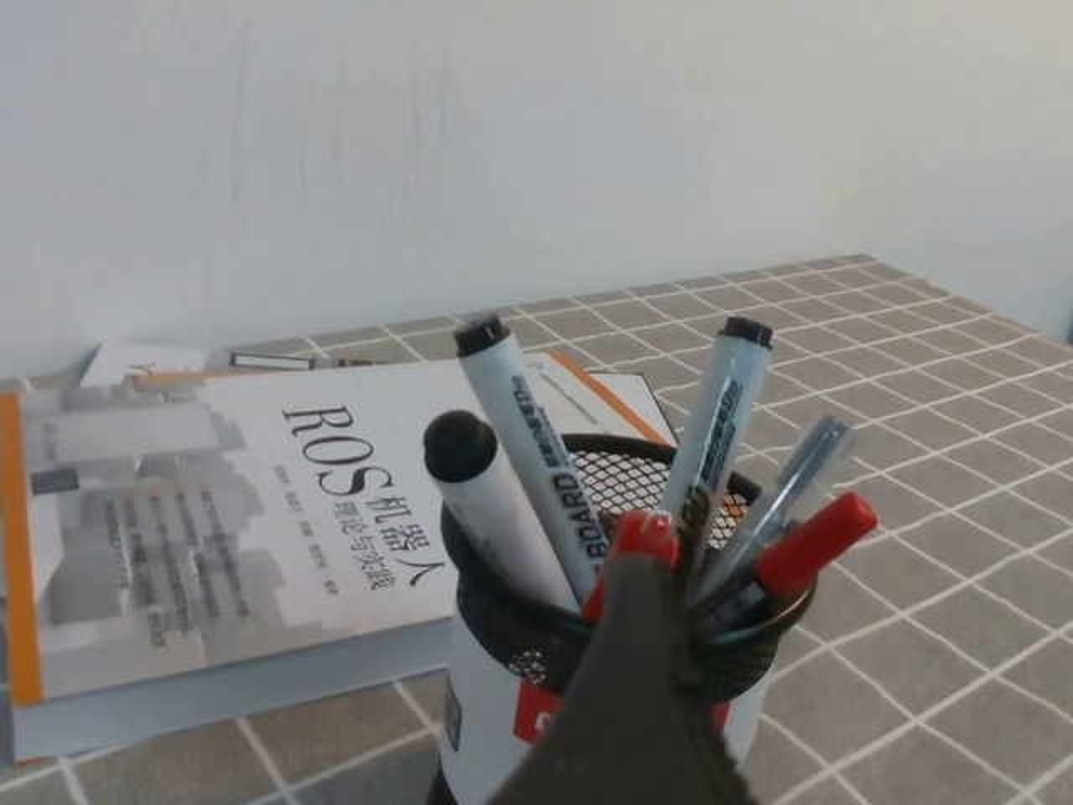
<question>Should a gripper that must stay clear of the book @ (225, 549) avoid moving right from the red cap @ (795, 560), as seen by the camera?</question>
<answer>No.</answer>
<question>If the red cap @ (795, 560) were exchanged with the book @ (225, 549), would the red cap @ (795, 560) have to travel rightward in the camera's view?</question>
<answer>No.</answer>
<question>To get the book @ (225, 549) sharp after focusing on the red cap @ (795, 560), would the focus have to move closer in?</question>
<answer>No.</answer>
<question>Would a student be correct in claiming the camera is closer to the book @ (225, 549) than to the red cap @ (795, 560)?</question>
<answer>No.</answer>
